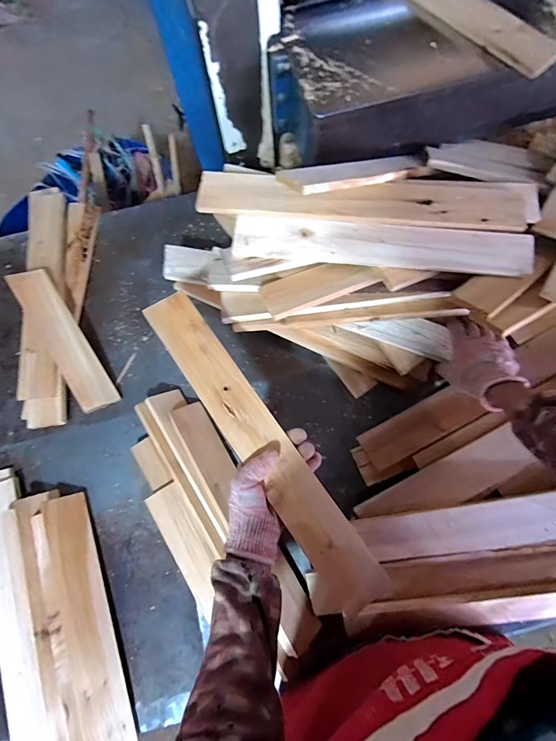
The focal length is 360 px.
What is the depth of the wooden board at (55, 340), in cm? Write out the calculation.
Endpoints: (20, 273), (100, 408)
Real span: about 31.2 cm
Apparent span = sqrt((100 - 20)^2 + (408 - 273)^2) = 157 px
Depth = focal length * real span / apparent span = 360 * 31.2 / 157 = 71.5 cm
